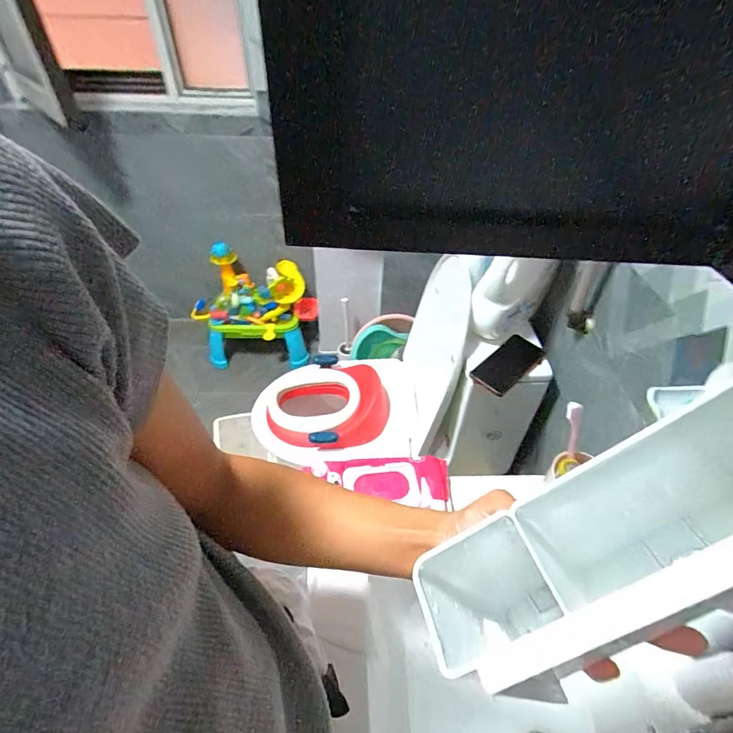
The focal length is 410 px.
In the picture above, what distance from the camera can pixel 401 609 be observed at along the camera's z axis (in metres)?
0.57

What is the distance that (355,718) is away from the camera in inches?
16.25

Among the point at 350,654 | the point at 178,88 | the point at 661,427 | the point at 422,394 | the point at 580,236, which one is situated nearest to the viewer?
the point at 661,427

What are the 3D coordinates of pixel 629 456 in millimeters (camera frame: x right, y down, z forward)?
(115, 39, 180)

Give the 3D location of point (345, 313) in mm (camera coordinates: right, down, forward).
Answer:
(-83, -210, 1648)

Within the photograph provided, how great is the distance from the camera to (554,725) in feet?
1.61

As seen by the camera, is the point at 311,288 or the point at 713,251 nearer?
the point at 713,251

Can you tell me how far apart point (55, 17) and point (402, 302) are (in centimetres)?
153.2

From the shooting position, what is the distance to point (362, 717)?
1.356 ft

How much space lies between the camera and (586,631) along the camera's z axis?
0.503 feet

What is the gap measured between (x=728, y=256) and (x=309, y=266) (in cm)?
143.4

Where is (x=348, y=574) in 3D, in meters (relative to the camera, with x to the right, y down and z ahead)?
(-0.021, 0.249, 0.495)

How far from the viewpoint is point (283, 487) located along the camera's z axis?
34.4 cm

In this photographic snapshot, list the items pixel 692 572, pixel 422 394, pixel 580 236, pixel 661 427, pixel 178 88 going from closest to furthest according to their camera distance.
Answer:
1. pixel 692 572
2. pixel 661 427
3. pixel 580 236
4. pixel 422 394
5. pixel 178 88

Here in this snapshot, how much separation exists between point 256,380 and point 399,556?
1587 mm

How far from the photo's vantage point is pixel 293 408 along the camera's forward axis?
1225mm

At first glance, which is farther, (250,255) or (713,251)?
(250,255)

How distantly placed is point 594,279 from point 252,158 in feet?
4.01

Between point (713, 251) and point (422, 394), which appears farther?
point (422, 394)

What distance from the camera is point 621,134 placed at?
202 millimetres

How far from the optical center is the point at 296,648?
304 millimetres

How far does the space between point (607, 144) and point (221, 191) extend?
1.54 meters

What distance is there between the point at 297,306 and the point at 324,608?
129.0 cm
